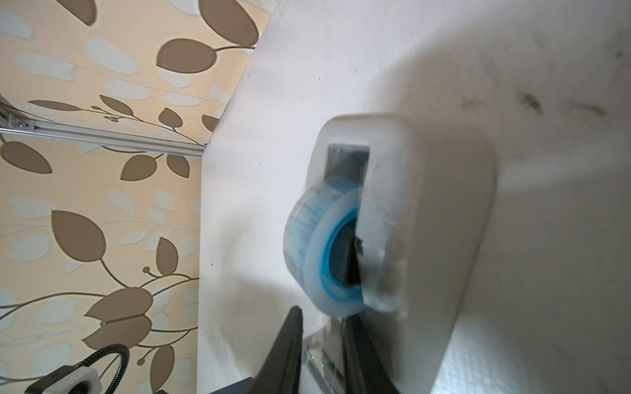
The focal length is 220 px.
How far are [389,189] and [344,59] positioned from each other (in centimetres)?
12.9

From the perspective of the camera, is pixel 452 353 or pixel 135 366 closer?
pixel 452 353

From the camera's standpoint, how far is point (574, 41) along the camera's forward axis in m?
0.068

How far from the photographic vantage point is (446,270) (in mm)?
76

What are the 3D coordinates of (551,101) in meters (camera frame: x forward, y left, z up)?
(0.072, -0.074, 0.028)

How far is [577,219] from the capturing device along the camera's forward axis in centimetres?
6.6

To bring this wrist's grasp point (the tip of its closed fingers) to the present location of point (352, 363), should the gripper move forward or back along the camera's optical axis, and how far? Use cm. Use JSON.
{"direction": "back", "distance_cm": 2.8}

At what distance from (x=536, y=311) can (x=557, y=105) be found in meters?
0.064

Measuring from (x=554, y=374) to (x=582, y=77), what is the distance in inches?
3.41

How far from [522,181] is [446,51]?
0.062 m

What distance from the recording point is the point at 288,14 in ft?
0.777

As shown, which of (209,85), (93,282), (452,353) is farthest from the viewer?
(93,282)

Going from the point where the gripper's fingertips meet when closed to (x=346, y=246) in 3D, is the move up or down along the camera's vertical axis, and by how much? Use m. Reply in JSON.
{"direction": "up", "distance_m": 0.033}

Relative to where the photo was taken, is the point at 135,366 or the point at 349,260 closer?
the point at 349,260

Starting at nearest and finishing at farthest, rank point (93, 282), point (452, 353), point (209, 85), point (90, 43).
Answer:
point (452, 353), point (90, 43), point (209, 85), point (93, 282)

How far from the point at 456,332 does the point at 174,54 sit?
502mm

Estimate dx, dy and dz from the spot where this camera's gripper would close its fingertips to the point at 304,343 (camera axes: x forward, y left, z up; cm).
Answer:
(1.4, 0.8, -2.0)

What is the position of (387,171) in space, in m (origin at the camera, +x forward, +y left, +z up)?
(0.063, -0.018, 0.006)

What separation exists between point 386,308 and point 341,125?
2.42 inches

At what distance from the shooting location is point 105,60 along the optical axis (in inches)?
14.97

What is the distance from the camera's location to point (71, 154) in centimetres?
60.0

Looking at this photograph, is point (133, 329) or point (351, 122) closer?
point (351, 122)

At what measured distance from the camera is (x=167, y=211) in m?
0.707

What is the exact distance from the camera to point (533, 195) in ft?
0.244

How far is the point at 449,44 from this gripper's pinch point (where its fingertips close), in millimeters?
126

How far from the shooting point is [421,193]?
0.197 ft

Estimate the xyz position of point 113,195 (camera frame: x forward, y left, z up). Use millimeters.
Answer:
(637, 609, -11)
